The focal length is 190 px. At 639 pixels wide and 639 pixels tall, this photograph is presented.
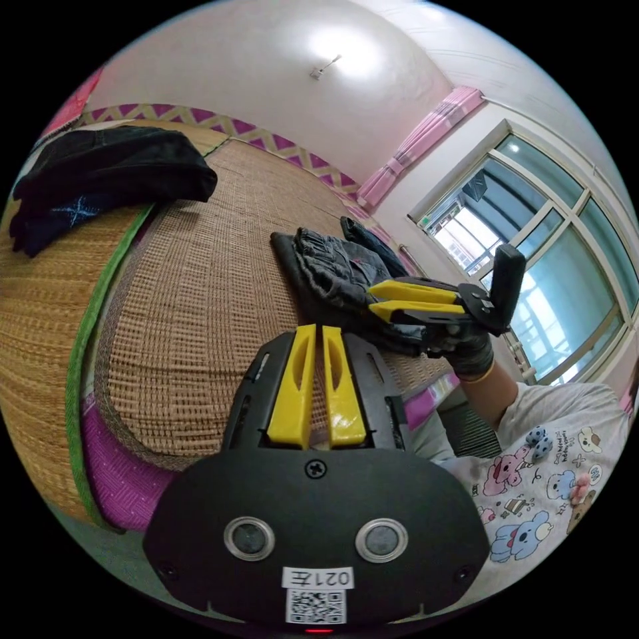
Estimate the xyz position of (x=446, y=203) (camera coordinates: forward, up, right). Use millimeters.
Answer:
(1764, 1512, 1549)

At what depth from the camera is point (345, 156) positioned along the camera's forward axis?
5.978ft

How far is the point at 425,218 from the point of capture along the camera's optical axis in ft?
5.978

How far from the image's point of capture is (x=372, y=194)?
2.098 m

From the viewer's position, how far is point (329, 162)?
187.2cm

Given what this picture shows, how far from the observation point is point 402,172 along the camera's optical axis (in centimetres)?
185.2

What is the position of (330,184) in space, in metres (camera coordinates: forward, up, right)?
(2.127, 1.884, 0.085)

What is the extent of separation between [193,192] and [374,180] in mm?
2485

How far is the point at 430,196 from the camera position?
1.711 metres

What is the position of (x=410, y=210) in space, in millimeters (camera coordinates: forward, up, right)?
(1877, 1367, 1040)

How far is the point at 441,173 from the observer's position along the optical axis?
151.5cm

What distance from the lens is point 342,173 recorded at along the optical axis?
6.711ft

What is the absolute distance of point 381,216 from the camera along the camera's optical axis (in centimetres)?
217.3
